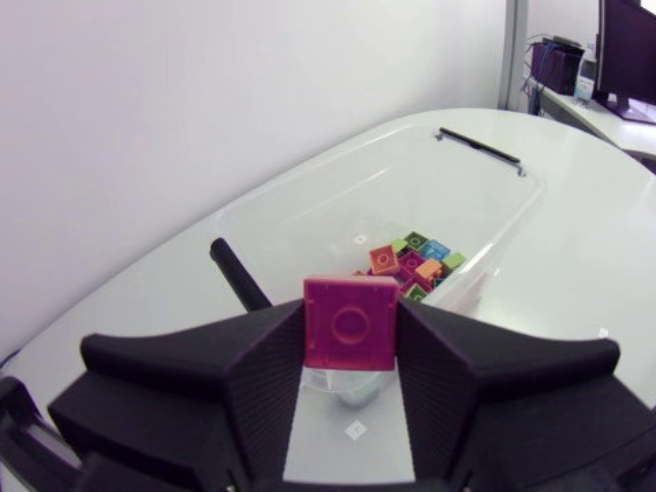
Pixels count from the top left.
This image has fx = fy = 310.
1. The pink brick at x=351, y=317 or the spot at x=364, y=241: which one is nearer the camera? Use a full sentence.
Of the pink brick at x=351, y=317 and the spot at x=364, y=241, the lower depth value goes to the pink brick at x=351, y=317.
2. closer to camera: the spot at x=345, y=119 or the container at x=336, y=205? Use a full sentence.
Looking at the spot at x=345, y=119 and the container at x=336, y=205, what sits nearer the lens is the container at x=336, y=205.
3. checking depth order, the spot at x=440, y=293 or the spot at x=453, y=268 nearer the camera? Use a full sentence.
Of the spot at x=440, y=293 and the spot at x=453, y=268, the camera is closer to the spot at x=440, y=293.
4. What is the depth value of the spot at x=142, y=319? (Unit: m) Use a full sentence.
The spot at x=142, y=319 is at a depth of 0.407 metres.
